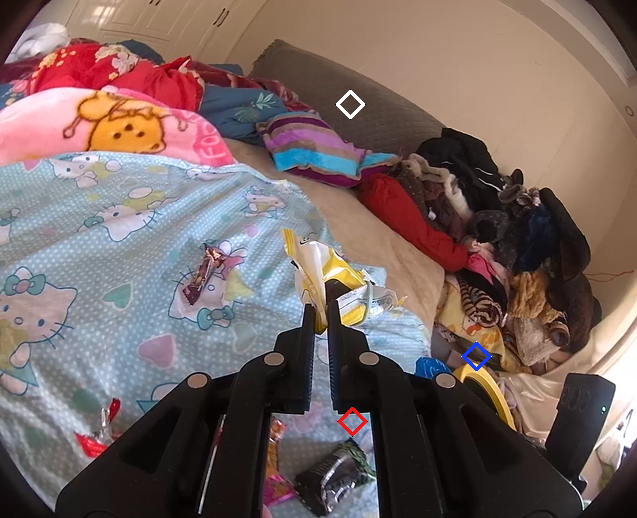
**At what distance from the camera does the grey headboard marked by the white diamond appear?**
1.417 metres

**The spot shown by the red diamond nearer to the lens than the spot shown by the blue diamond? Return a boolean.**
true

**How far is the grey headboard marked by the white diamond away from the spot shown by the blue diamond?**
1.617 metres

